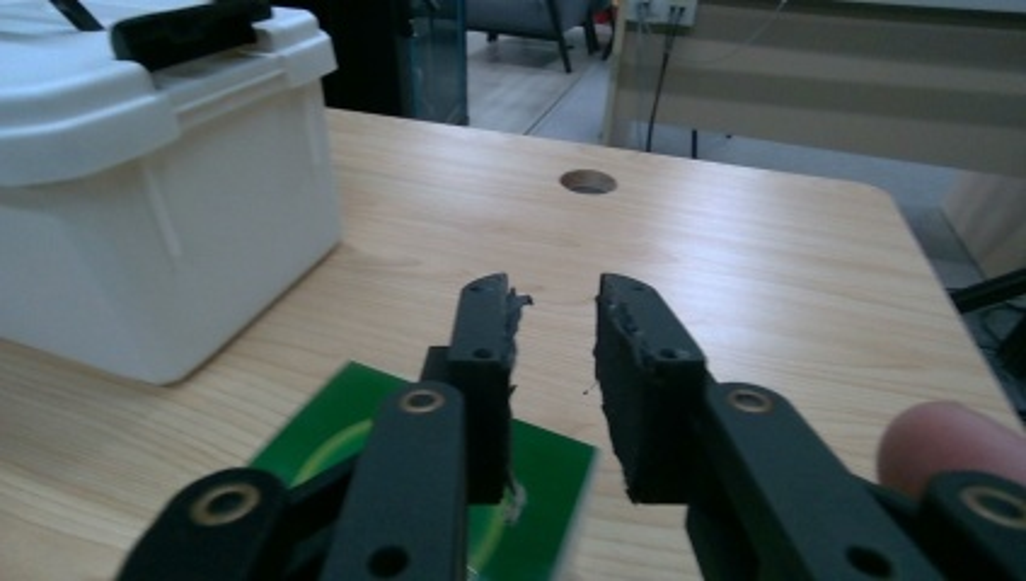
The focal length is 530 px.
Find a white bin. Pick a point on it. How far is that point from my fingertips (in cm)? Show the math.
Where the fingertips would meet: pixel (553, 320), depth ≈ 11.2 cm
White bin: pixel (168, 194), depth ≈ 21.7 cm
Ahead = object depth - fingertip depth = 21.7 - 11.2 = 10.5 cm
Right of the fingertips ≈ -15.2 cm
Down from the fingertips ≈ -4.6 cm
Distance = sqrt(ahead^2 + right^2 + down^2) = sqrt(10.5^2 + (-15.2)^2 + (-4.6)^2) = 19.0 cm
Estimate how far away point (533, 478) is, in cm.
21.9
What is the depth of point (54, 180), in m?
0.179
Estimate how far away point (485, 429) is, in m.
0.078
